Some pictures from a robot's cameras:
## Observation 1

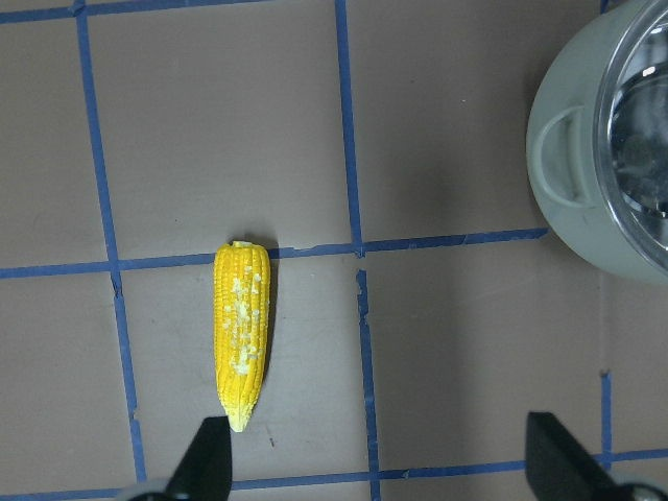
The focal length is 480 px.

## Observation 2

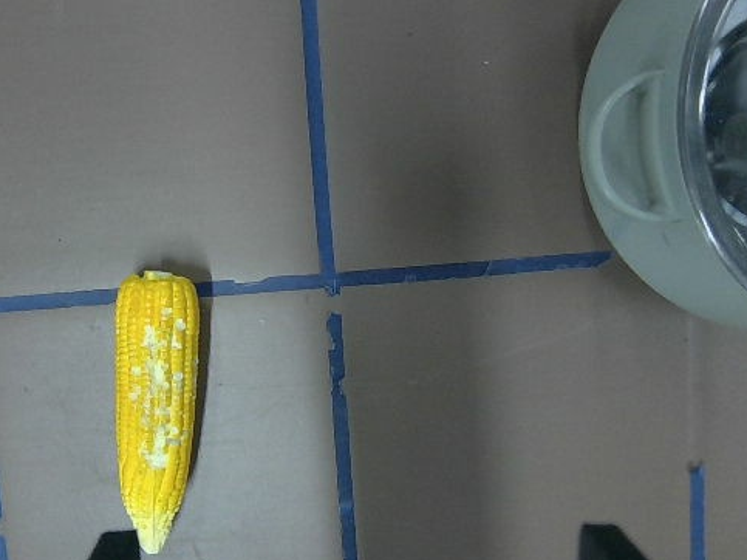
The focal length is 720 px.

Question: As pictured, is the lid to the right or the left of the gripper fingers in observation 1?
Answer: Right

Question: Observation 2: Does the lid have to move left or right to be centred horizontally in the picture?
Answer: Left

